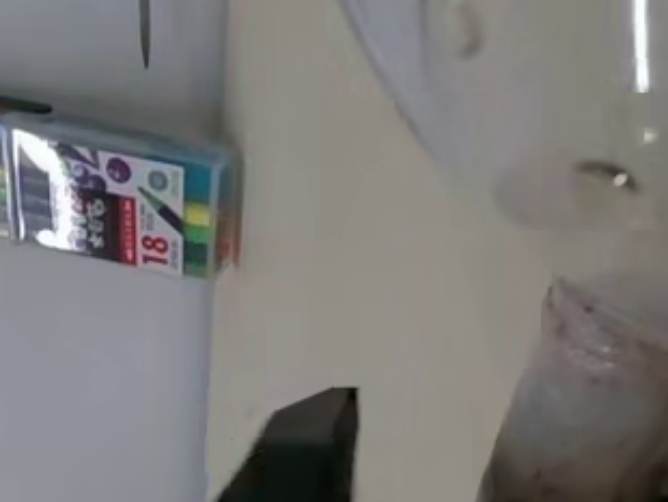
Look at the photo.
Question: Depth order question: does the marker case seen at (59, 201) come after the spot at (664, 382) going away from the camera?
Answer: yep

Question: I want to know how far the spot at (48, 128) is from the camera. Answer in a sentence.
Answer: I'd estimate 48.0 centimetres.

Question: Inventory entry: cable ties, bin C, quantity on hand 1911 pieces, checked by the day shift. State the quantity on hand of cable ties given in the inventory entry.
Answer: 1911 pieces

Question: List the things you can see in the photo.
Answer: A plastic case of colored markers, a dark pointed tip, a dark angular object, a clear plastic item and a cloudy, brownish translucent object on a pale surface.

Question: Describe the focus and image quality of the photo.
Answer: The image is soft and somewhat blurry, with bright glare on the shiny plastic.

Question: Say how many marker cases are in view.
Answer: One

